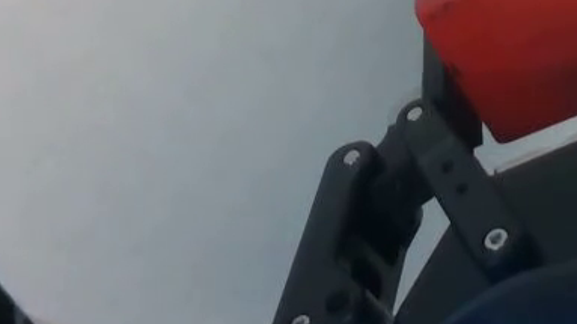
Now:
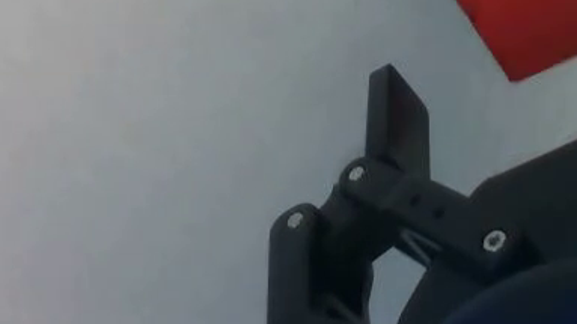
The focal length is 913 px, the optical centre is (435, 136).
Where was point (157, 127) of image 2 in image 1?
[186, 64]
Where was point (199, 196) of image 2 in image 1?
[222, 137]
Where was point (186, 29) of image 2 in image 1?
out of view
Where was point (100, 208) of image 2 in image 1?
[118, 144]
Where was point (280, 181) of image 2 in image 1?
[307, 127]
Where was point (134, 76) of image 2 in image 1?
[167, 9]
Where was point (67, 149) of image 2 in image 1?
[90, 82]
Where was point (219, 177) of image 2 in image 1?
[244, 118]
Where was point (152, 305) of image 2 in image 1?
[163, 246]
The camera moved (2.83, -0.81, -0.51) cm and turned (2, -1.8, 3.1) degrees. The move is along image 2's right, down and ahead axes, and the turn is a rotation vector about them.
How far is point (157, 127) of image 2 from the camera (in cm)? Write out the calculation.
Same point in image 1: (186, 64)
Lens distortion: small
Corrected for the turn = (186, 64) rotated by (-2, 1.8, -3.1) degrees = (214, 109)
Disparity in x = 214 - 157 = 57 px
Pixels from centre = 214 - 435 = -221 px
Depth = (focal length * move right - pixels from centre * move ahead) / disparity = (913 * 2.83 - (-221) * (-0.51)) / 57 = (2583.79 - 112.71) / 57 = 2471.08 / 57 = 43.4 cm
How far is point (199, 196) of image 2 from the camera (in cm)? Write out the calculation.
Same point in image 1: (222, 137)
Lens distortion: small
Corrected for the turn = (222, 137) rotated by (-2, 1.8, -3.1) degrees = (253, 179)
Disparity in x = 253 - 199 = 54 px
Pixels from centre = 253 - 435 = -182 px
Depth = (focal length * move right - pixels from centre * move ahead) / disparity = (913 * 2.83 - (-182) * (-0.51)) / 54 = (2583.79 - 92.82) / 54 = 2490.97 / 54 = 46.1 cm
